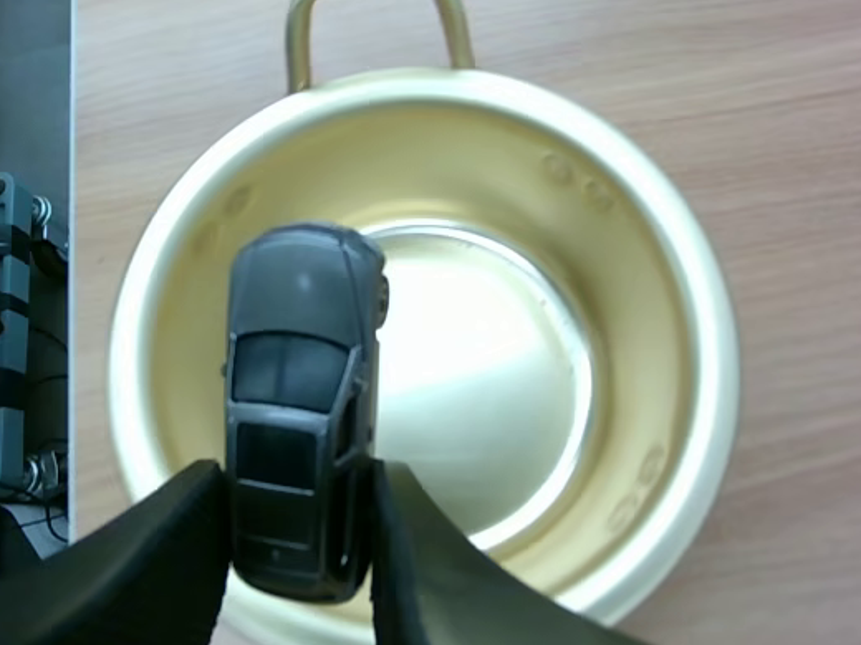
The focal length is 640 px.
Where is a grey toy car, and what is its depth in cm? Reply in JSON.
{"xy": [298, 371], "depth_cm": 10.2}
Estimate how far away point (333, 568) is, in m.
0.107
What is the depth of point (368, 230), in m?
0.240
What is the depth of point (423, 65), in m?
0.275
